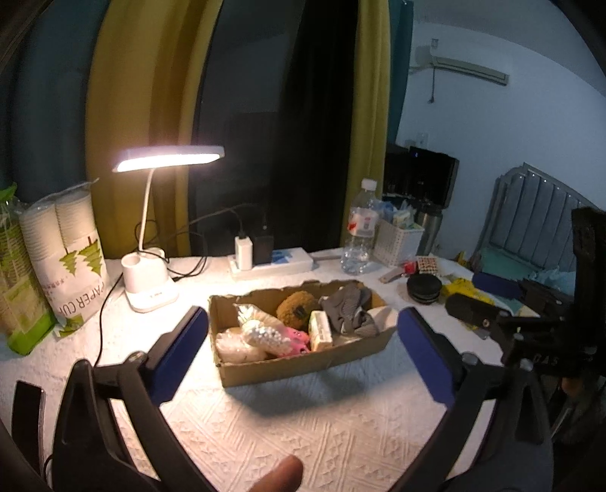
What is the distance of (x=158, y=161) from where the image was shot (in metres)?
0.222

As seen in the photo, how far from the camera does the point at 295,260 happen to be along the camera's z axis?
0.532 m

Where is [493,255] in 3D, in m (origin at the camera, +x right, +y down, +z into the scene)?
(1.696, 0.097, 1.525)

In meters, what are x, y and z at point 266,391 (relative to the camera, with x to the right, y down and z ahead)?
(-0.045, 0.191, 0.256)

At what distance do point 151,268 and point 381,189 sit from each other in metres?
1.152

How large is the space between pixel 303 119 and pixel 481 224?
1.872 metres

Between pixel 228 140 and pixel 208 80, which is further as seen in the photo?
pixel 228 140

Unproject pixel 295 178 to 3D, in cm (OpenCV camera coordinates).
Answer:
(-2.6, -29.3, 101.4)

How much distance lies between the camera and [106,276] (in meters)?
0.303

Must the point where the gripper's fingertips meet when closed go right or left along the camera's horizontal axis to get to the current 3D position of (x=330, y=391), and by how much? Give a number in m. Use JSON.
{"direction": "right", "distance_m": 0.040}

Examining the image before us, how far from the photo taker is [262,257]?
0.487 meters

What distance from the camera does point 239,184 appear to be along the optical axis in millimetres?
864

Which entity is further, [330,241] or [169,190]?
[330,241]

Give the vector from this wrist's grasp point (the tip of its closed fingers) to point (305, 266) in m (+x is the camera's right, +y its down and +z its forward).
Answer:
(0.010, 0.017, 0.403)

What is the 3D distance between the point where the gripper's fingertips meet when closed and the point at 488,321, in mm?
128

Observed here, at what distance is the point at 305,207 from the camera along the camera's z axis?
1115 mm

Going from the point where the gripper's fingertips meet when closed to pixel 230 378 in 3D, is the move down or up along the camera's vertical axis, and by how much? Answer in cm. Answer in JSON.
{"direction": "down", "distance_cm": 12.3}

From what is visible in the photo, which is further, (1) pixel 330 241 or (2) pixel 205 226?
(1) pixel 330 241

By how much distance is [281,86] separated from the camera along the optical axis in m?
0.803

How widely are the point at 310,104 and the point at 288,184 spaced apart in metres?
0.396

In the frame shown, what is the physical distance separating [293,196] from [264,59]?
63.4 centimetres

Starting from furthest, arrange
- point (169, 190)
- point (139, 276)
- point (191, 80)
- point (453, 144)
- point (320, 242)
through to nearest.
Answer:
1. point (453, 144)
2. point (320, 242)
3. point (169, 190)
4. point (191, 80)
5. point (139, 276)

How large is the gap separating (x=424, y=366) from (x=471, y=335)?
439mm

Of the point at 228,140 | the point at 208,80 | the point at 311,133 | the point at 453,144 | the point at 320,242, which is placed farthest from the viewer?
the point at 453,144

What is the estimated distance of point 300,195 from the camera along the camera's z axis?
1070 millimetres

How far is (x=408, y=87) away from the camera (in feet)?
5.749

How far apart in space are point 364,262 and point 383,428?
0.385m
